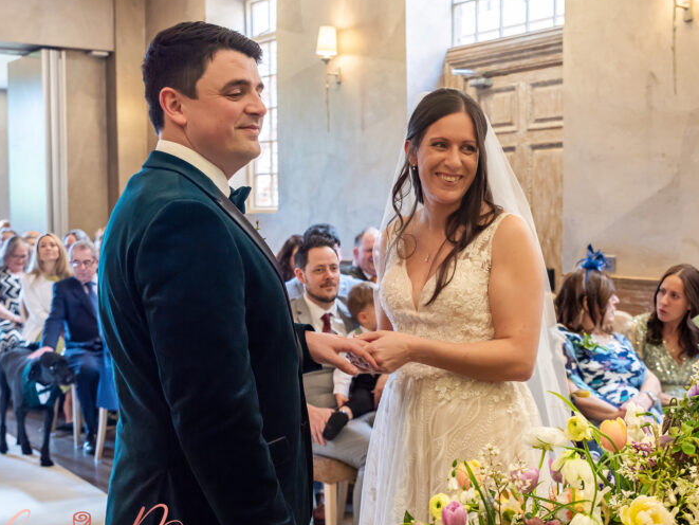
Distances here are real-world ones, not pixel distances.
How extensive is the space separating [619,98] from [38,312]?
4.35m

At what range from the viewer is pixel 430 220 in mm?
2249

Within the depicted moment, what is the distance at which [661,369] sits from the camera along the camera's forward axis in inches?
162

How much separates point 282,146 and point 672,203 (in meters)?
4.69

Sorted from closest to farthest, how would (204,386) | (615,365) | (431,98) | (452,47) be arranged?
(204,386)
(431,98)
(615,365)
(452,47)

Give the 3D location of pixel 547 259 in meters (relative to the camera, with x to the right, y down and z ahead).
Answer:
(1.57, -0.02, 6.86)

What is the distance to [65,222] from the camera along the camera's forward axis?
11.4m

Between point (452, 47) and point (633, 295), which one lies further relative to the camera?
point (452, 47)

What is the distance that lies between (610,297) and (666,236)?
1887 mm

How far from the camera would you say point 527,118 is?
23.1 feet

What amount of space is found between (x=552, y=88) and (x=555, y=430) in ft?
19.8

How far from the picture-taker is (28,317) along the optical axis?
643 centimetres

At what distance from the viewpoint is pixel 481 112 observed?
2147mm

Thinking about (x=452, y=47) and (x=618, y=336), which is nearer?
(x=618, y=336)

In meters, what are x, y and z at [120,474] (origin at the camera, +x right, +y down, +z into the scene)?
(-0.39, 0.36, 1.50)

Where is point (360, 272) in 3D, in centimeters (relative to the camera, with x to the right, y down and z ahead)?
(8, 7, 626)

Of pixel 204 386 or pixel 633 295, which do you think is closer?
pixel 204 386

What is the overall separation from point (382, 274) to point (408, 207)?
9.1 inches

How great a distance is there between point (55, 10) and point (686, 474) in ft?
37.1

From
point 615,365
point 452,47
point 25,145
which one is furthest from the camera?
point 25,145

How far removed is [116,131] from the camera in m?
11.4

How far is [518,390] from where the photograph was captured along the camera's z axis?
221cm

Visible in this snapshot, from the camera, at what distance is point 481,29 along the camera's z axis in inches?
299
